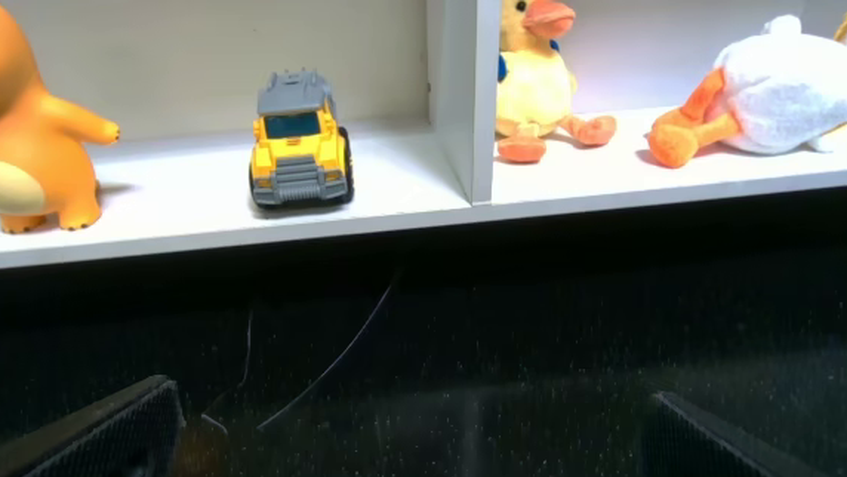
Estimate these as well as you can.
Can you measure the white plush duck at <766, 95> to the yellow toy truck at <302, 141> in cm?
28.8
the yellow toy truck how wide
Report lengths in cm.
5.6
How far back from the lens is the yellow plush duck at <544, 80> in cm?
34.6
